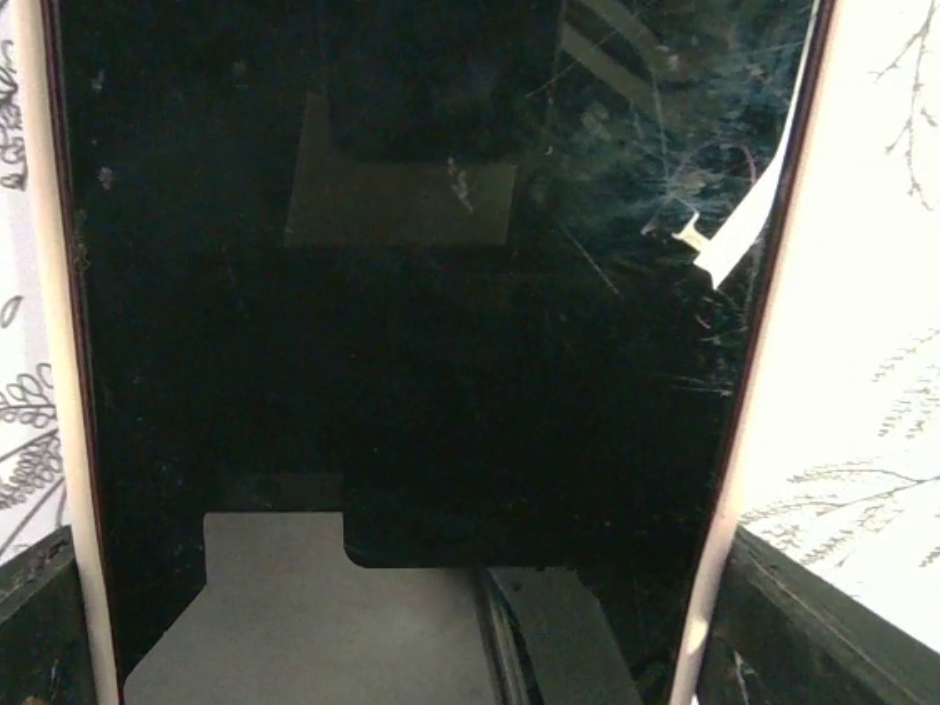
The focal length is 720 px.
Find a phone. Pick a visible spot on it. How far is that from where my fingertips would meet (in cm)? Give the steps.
Where the fingertips would meet: pixel (400, 564), depth: about 9.5 cm
Phone: pixel (410, 122), depth: about 7.5 cm
Forward = object depth - fingertip depth = 7.5 - 9.5 = -2.0 cm
Right of the fingertips: about 0.1 cm
Down from the fingertips: about -5.3 cm
Straight-line distance = sqrt(forward^2 + right^2 + down^2) = sqrt((-2.0)^2 + 0.1^2 + (-5.3)^2) = 5.7 cm
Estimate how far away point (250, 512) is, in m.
0.09
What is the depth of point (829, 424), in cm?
8.9
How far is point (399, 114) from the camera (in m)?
0.07
